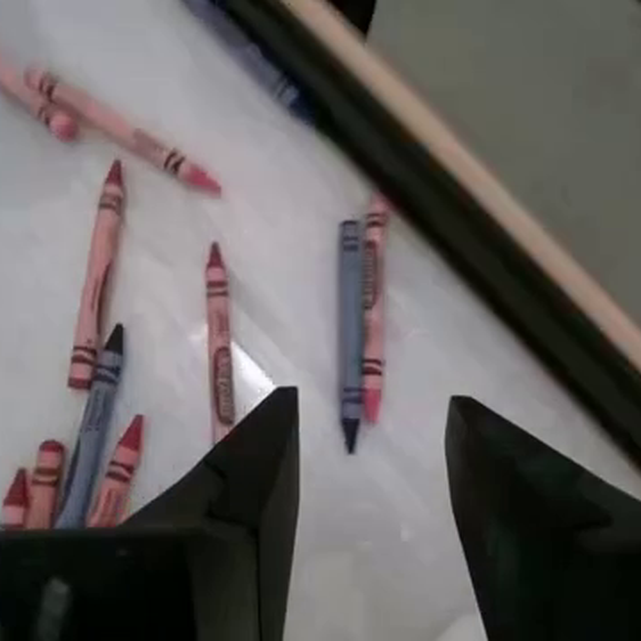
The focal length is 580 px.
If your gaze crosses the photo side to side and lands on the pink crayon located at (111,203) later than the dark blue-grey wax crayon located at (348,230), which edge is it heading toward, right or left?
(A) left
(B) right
A
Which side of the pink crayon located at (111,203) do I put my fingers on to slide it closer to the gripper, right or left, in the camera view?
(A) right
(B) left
B
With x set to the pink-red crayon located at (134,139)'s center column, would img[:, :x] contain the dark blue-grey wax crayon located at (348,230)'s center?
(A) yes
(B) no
B
